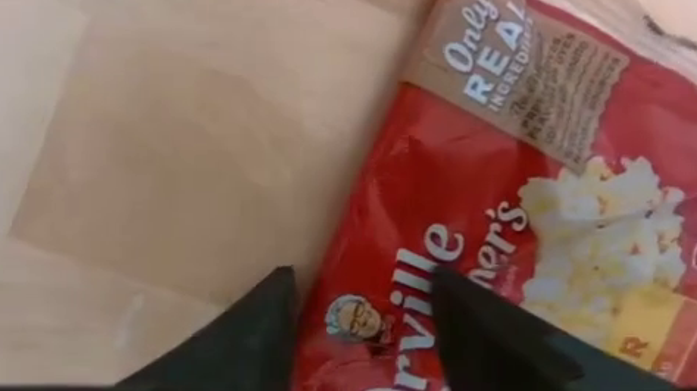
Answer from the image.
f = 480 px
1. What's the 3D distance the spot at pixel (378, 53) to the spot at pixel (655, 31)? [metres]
Best guess: 0.069 metres.
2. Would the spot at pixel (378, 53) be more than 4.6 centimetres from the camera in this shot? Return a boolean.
true
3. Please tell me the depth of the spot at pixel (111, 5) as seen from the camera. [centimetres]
The depth is 8.6 centimetres.
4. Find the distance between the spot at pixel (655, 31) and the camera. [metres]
Estimated at 0.117 metres.
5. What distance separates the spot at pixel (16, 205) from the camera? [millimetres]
Its depth is about 88 millimetres.
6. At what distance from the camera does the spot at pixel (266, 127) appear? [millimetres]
Roughly 97 millimetres from the viewpoint.
